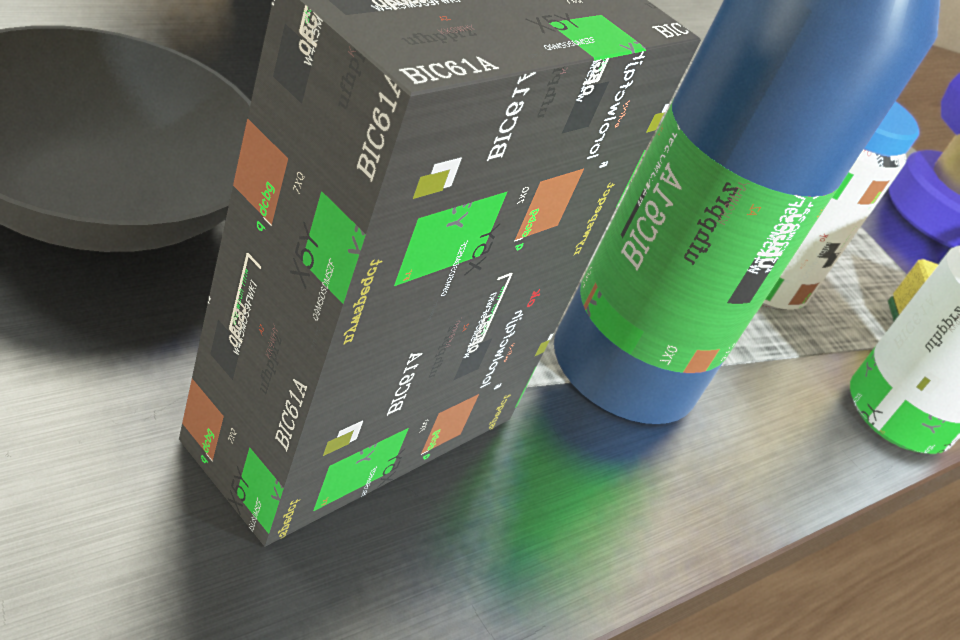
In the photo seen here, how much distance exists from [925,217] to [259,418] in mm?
627

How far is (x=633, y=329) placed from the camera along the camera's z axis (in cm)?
53.5

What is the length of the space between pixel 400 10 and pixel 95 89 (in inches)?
12.77

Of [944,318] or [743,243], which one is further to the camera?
[944,318]

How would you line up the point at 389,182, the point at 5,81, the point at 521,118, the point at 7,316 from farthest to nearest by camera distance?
1. the point at 5,81
2. the point at 7,316
3. the point at 521,118
4. the point at 389,182

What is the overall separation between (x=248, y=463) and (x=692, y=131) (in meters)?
0.242

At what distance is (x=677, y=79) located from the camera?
41.3 centimetres

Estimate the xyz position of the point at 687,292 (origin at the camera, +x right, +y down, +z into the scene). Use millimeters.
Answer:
(100, -13, 512)

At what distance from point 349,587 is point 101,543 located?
0.326 ft

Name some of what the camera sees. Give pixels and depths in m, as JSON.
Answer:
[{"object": "bowl", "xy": [113, 139], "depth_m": 0.596}]

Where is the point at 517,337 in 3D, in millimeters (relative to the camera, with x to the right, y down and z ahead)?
(17, 8, 475)

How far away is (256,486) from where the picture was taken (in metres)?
0.428

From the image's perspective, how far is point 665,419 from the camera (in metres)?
0.573

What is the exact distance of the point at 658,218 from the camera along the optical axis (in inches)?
19.86

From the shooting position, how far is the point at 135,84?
1.985ft

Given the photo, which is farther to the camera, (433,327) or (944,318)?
(944,318)

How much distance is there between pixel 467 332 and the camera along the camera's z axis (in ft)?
1.427

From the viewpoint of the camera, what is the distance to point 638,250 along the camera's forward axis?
0.518 m
